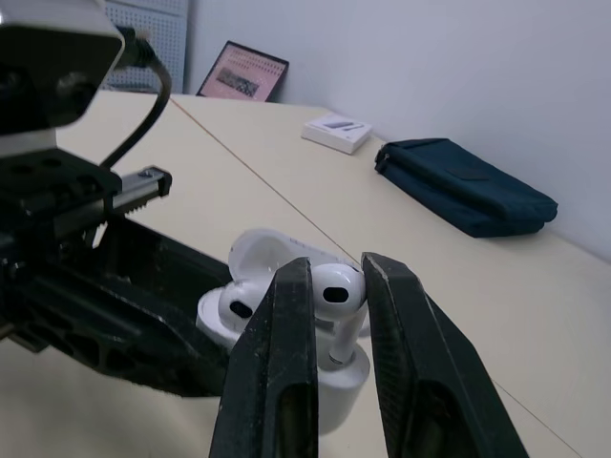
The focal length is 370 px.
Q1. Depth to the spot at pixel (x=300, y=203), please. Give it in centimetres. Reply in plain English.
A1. The estimated depth of the spot at pixel (x=300, y=203) from the camera is 44.0 centimetres.

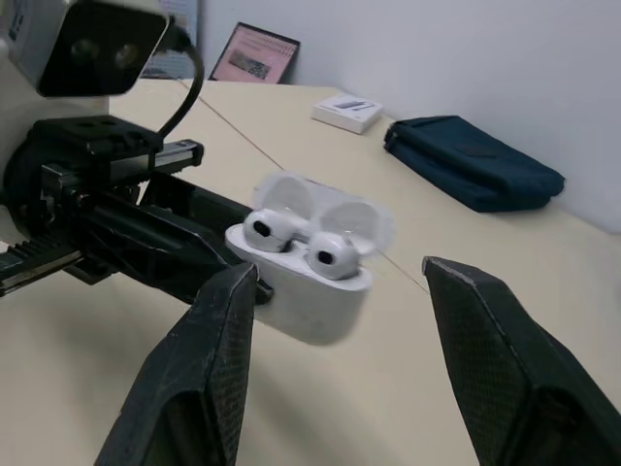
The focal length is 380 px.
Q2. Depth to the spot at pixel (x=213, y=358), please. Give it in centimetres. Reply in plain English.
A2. The estimated depth of the spot at pixel (x=213, y=358) from the camera is 6.3 centimetres.

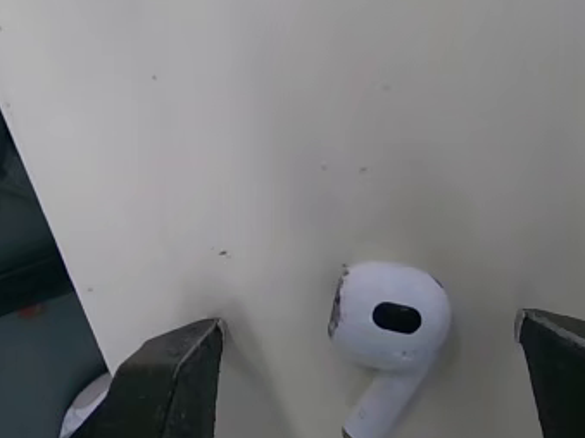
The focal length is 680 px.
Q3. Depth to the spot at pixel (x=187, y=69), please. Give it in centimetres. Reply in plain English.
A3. The estimated depth of the spot at pixel (x=187, y=69) from the camera is 9.4 centimetres.

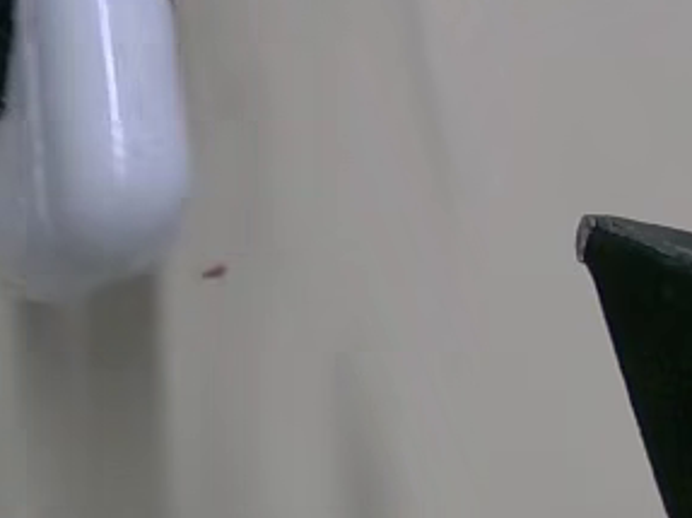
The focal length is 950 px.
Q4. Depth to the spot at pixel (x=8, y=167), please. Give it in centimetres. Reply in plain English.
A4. The estimated depth of the spot at pixel (x=8, y=167) from the camera is 13.3 centimetres.

